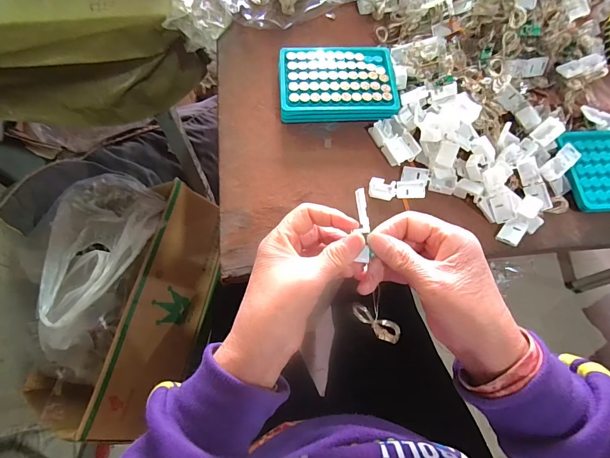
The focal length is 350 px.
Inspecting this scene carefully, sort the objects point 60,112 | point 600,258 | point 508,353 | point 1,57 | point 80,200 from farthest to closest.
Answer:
point 600,258, point 80,200, point 60,112, point 1,57, point 508,353

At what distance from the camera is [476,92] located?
0.37 m

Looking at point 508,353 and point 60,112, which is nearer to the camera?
point 508,353

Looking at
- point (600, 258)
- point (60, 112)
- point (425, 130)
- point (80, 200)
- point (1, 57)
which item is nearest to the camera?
point (425, 130)

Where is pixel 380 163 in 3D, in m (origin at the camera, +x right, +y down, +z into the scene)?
(0.083, -0.073, 0.384)

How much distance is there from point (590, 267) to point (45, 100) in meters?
1.46

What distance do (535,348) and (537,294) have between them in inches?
40.73

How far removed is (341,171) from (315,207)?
0.13m

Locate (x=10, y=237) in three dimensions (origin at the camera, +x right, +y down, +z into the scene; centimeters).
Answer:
(-58.9, 1.7, 66.9)

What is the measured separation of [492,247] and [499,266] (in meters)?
0.73

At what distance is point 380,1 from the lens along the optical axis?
1.552 feet

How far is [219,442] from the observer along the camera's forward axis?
0.744ft

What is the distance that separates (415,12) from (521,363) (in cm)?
42.3

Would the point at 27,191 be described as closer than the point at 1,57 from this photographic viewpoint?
No

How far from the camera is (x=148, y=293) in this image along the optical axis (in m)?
0.56

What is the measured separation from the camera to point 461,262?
0.24 m

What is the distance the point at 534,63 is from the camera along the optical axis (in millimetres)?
409

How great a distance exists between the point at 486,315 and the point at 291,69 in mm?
328

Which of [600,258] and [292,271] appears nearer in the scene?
[292,271]

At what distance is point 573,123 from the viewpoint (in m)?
0.41

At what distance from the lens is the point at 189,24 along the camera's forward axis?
0.42 meters

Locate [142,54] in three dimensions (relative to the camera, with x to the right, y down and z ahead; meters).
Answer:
(-0.211, -0.226, 0.439)

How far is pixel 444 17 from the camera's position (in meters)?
0.40
